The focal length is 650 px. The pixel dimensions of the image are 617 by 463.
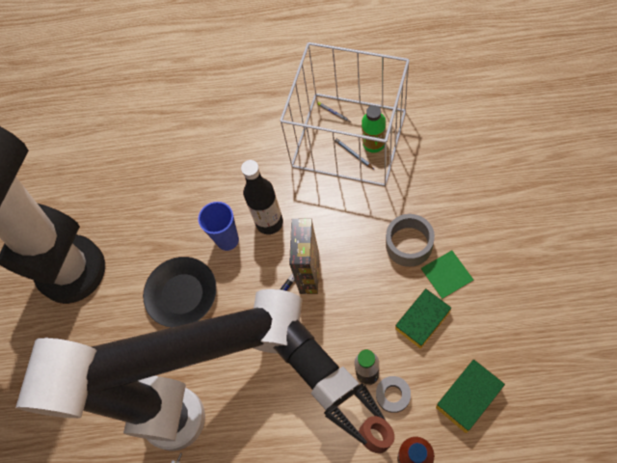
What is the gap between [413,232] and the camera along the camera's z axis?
133.8cm

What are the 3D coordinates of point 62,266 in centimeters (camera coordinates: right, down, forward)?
(-47.6, 6.8, 126.9)

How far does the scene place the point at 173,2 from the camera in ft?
5.44

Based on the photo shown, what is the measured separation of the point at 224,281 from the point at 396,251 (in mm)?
355

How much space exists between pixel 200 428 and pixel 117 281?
0.36 meters

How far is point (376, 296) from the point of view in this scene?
1.29 meters

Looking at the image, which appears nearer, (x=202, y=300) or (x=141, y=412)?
(x=141, y=412)

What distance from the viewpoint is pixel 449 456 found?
115.7 centimetres

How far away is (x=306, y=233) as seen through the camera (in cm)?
117.6

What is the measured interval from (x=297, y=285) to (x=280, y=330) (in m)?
0.14

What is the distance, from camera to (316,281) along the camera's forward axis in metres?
1.28

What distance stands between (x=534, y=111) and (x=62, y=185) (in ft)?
3.47

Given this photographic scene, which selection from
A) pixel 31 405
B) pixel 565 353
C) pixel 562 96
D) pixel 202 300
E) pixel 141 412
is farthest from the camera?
pixel 562 96

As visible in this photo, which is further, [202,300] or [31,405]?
[202,300]

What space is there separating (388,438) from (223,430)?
1.050ft

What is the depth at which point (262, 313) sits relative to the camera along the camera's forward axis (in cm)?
113.9

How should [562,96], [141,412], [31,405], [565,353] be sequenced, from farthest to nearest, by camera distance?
[562,96], [565,353], [141,412], [31,405]

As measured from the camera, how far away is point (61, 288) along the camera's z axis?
1326 millimetres

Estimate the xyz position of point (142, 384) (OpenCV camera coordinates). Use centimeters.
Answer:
(-27.0, 24.8, 106.5)

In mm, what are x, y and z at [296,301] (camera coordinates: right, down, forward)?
(-22, 125, 1171)

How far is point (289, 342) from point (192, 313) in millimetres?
264

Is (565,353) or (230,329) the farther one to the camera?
(565,353)

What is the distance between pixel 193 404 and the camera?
1.20 m
